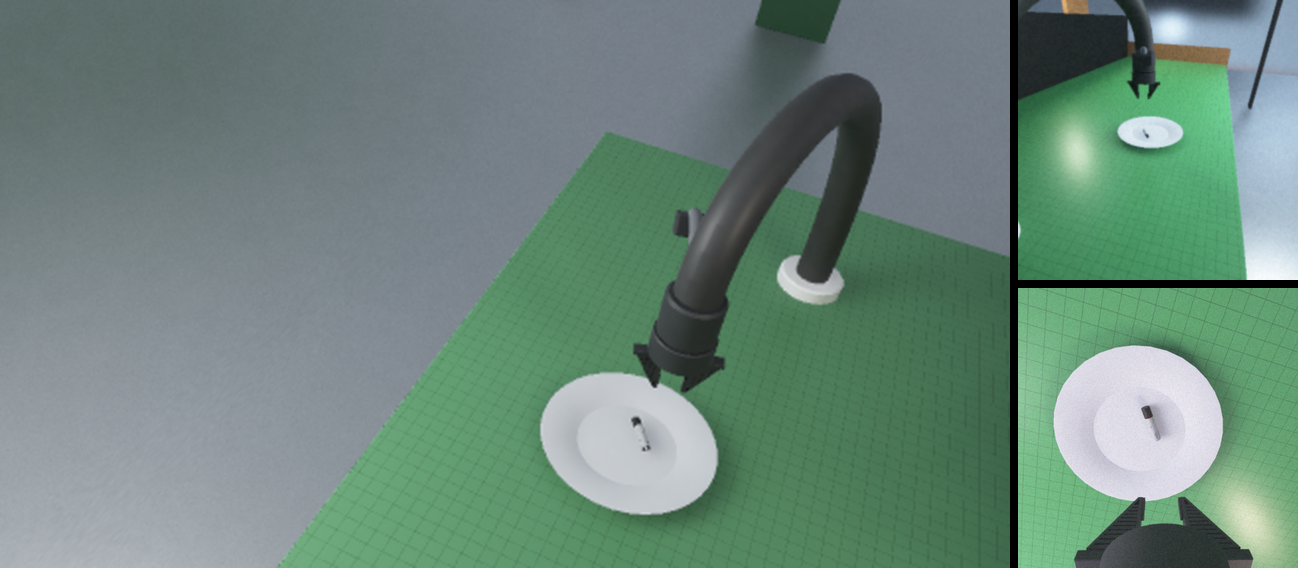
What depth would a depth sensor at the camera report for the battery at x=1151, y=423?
0.230 m
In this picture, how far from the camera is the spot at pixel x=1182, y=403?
0.229 m
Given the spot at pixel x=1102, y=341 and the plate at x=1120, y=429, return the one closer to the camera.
the spot at pixel x=1102, y=341
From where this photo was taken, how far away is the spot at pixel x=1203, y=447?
0.247 m
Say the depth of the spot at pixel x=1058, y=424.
0.229 m
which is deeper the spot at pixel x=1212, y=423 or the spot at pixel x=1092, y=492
the spot at pixel x=1092, y=492
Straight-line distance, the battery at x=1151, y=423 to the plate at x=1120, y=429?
0.042 m
